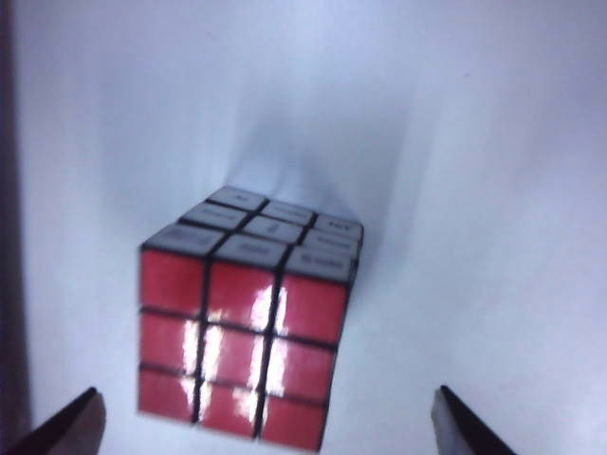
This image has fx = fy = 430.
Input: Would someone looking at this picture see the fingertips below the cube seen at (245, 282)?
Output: yes
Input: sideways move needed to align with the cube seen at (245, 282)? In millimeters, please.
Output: left: 9
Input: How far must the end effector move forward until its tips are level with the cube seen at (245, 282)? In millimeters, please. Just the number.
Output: 29
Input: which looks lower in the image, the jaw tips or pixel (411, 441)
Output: pixel (411, 441)
